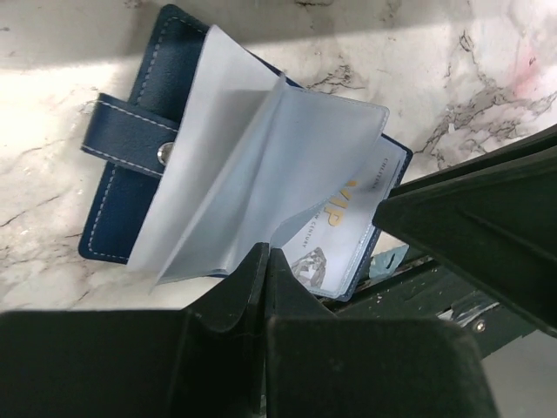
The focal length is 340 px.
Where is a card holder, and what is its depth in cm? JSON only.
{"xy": [130, 134], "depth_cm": 12.1}
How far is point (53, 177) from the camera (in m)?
0.136
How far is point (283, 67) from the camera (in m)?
0.163
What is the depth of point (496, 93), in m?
0.229
